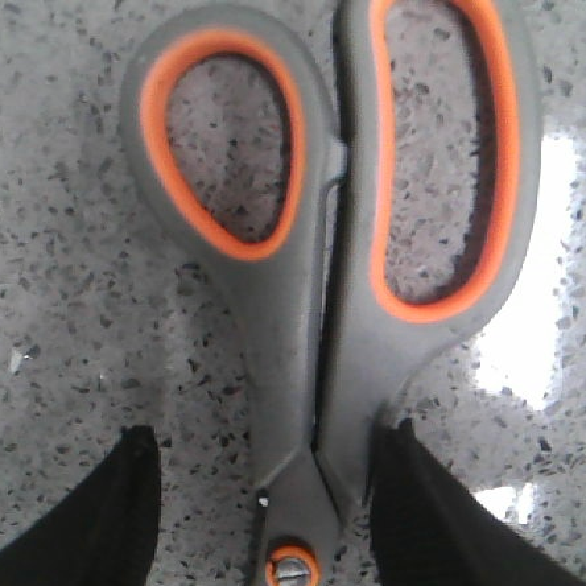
**Question:** what's the in-plane offset to the scissors at pixel 285,317 from the tool tip's line
**Answer:** 0.004 m to the right / 0.022 m up

**Question:** Are you pointing at the orange pivot screw at pixel 293,572 closely enough that the miss is under 0.05 m?
**Answer:** yes

**Question:** How far forward until the jaws are level with the scissors at pixel 285,317?
**Answer:** 0.020 m

**Question:** Can you tell how far the orange pivot screw at pixel 293,572 is from the camera?
**Answer:** 0.130 m

